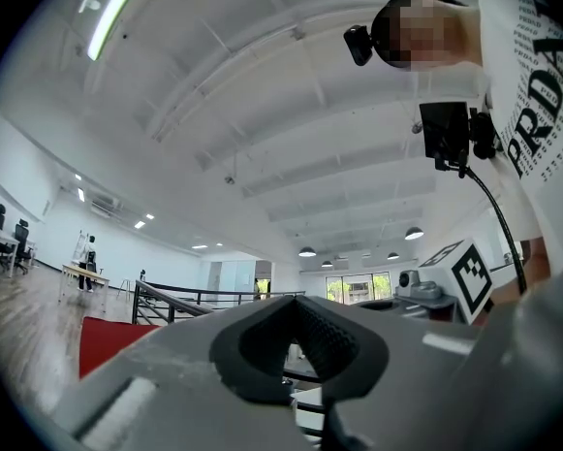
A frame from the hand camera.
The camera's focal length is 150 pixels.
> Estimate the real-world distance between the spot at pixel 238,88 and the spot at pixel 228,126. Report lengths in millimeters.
643 mm
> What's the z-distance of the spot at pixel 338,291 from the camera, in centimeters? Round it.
595 cm
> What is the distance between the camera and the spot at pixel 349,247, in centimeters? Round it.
620 cm
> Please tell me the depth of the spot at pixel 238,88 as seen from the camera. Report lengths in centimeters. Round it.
147 cm
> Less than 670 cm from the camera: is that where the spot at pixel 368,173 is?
Yep
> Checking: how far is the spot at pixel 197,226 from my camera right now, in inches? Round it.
105 in
